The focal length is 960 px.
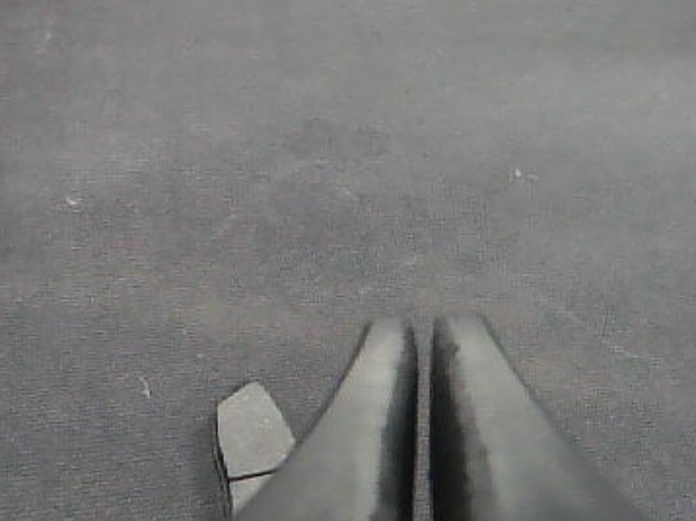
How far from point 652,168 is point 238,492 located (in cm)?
37.3

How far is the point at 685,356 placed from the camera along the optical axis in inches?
20.72

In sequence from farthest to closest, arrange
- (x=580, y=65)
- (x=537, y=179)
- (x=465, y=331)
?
(x=580, y=65), (x=537, y=179), (x=465, y=331)

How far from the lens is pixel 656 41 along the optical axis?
78.0 centimetres

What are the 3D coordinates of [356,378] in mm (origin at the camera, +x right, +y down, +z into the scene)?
(1, 13, 113)

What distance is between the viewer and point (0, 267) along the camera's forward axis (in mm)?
516

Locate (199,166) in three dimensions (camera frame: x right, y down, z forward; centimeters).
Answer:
(-9.0, -5.8, 59.2)

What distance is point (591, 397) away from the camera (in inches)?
19.65

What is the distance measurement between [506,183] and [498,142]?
0.04 meters

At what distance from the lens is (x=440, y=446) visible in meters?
0.10

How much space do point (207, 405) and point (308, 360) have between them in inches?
2.16

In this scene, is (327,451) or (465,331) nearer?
(327,451)

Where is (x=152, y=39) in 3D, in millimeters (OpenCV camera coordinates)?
(-139, -157, 685)

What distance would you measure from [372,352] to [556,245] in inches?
18.72

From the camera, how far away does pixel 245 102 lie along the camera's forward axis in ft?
2.12

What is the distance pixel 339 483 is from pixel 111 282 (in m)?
0.44

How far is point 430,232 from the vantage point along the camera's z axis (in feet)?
1.88

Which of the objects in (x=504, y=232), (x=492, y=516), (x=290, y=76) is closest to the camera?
(x=492, y=516)

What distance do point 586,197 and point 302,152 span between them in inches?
7.32

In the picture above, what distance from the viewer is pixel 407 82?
68.7 centimetres

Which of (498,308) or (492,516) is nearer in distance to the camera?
(492,516)

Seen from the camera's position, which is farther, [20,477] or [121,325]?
[121,325]

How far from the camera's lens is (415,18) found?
75.5 cm
